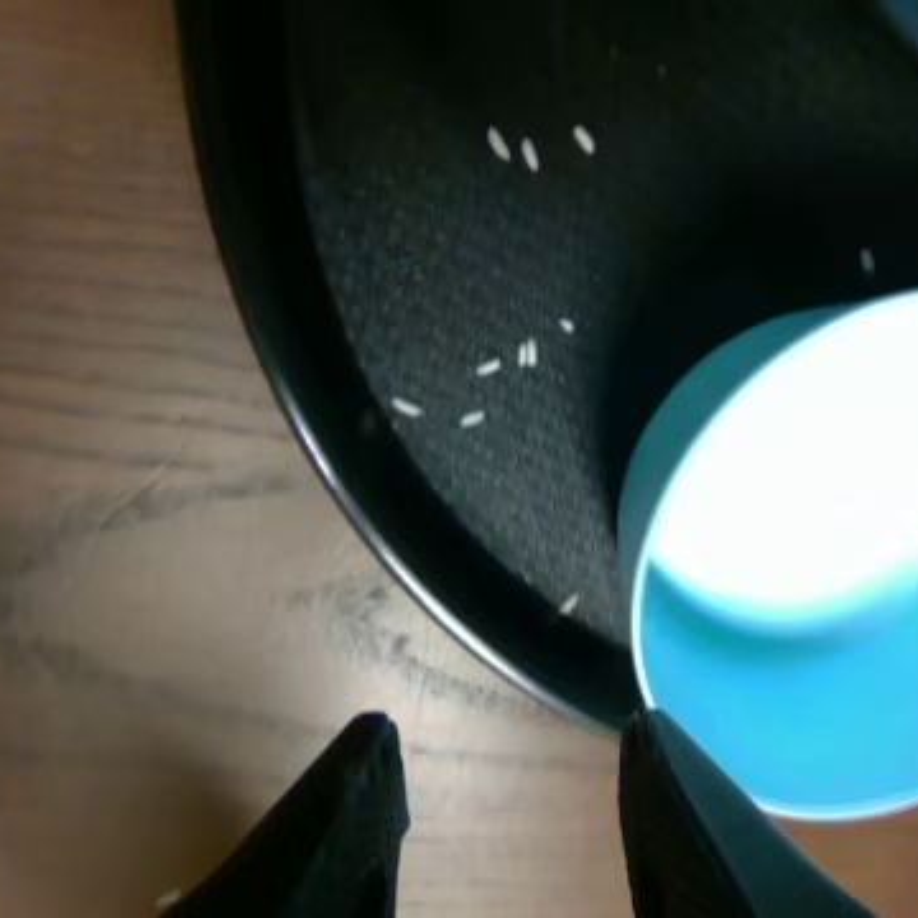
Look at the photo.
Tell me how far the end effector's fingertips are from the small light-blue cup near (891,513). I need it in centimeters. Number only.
16.2
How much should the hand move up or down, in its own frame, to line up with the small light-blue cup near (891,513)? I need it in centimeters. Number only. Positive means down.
3.7
